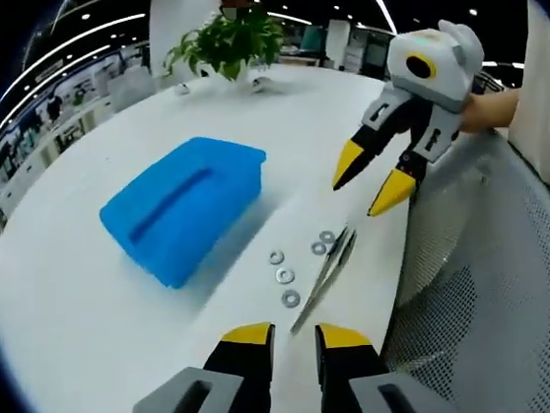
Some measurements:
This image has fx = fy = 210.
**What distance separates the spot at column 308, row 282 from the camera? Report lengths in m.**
0.170

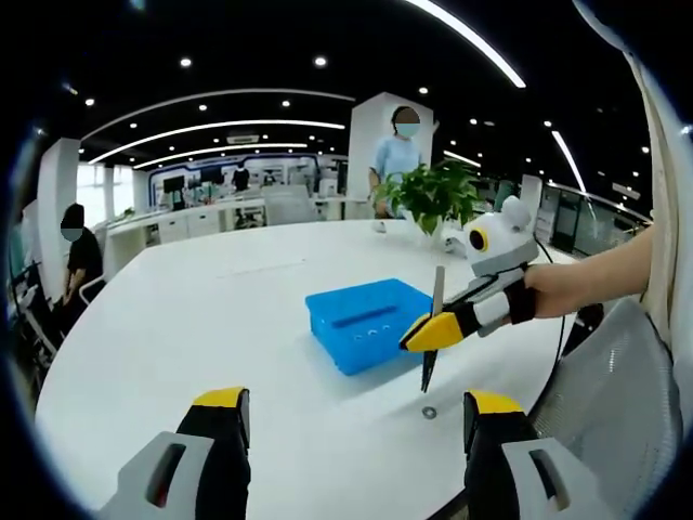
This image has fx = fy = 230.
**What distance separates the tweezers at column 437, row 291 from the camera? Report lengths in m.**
0.200

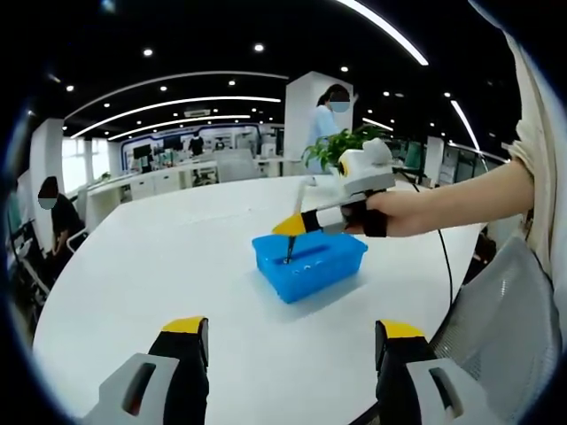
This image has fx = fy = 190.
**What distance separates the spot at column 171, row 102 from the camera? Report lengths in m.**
3.036

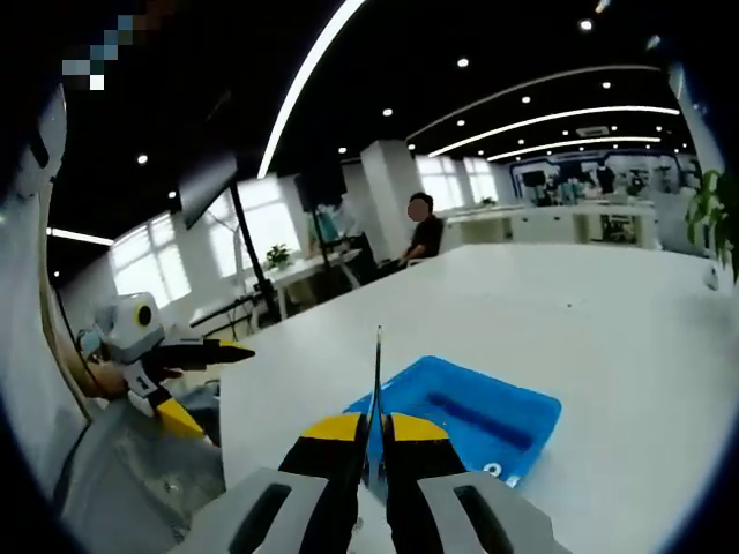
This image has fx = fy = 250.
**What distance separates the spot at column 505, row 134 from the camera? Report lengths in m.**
3.996

